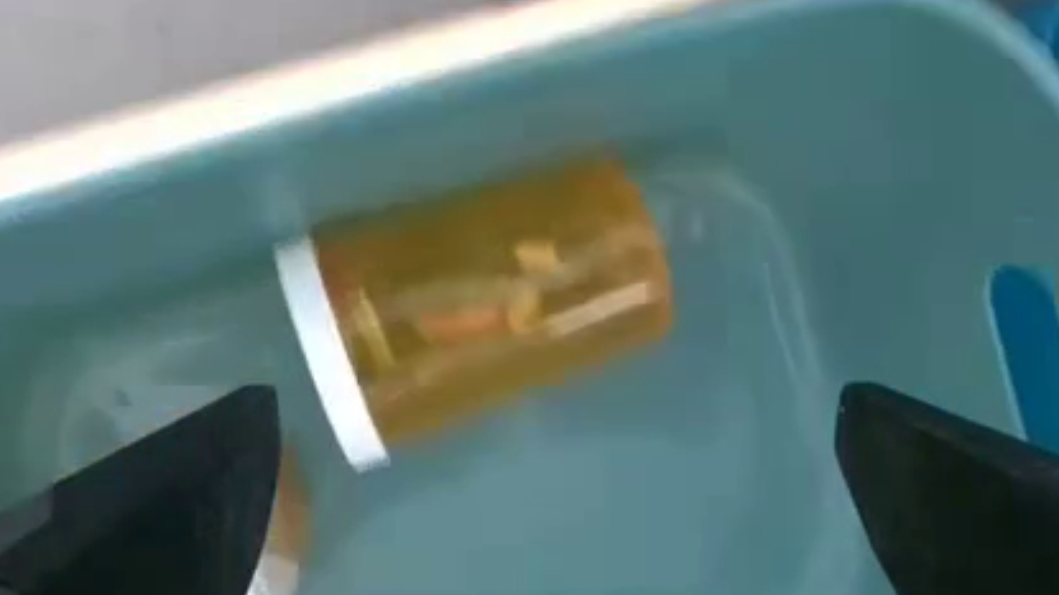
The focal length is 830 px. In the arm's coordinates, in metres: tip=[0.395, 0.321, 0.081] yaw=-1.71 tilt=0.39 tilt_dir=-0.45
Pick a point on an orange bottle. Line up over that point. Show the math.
Orange bottle: pixel (483, 300)
Spot straight below the gripper: (512, 386)
Error right in the image ≈ -0.006 m
Error up in the image ≈ 0.016 m
Image right, in the arm's axes = (cos(yaw), sin(yaw)) = (cos(-1.71), sin(-1.71)) = (-0.139, -0.990)
Image up, in the arm's axes = (-sin(yaw), cos(yaw)) = (0.990, -0.139)
Move = error right · image right + error up · image up = -0.006 · (-0.139, -0.990) + 0.016 · (0.990, -0.139) = (0.017, 0.004) m
Goal = tip + move = (0.395, 0.321) + (0.017, 0.004) = (0.412, 0.325) m
Distance to move = √(0.017² + 0.004²) = 0.017 m
Lined up before moving (within 0.02 m)? 0.017 < 0.02, so yes
